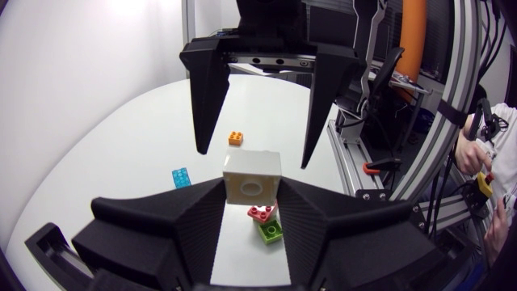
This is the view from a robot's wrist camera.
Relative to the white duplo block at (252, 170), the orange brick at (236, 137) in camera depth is farther.
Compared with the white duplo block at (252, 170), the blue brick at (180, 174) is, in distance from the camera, farther.
